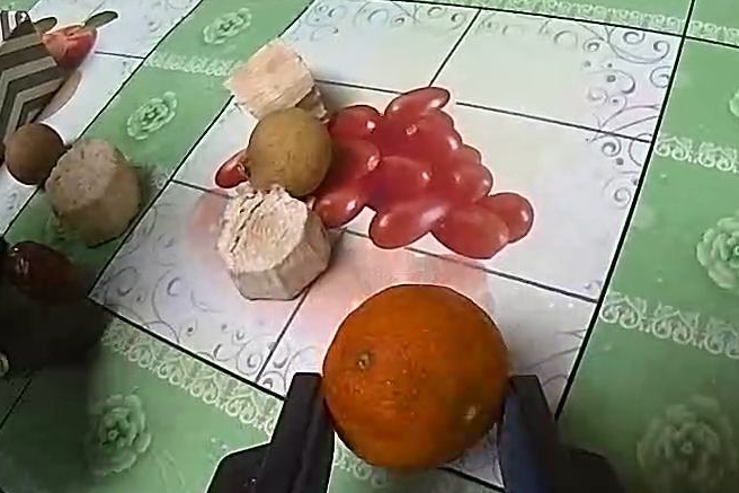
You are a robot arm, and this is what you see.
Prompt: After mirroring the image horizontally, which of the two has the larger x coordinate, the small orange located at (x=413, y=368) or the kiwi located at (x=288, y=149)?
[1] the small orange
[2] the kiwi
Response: [2]

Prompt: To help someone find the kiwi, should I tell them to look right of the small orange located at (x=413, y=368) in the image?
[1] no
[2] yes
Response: [1]

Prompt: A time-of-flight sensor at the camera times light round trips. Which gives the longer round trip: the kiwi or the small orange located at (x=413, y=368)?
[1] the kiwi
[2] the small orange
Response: [1]

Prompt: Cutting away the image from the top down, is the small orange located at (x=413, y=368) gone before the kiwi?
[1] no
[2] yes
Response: [1]

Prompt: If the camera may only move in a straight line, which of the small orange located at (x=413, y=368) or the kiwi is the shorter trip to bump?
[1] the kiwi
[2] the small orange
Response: [2]

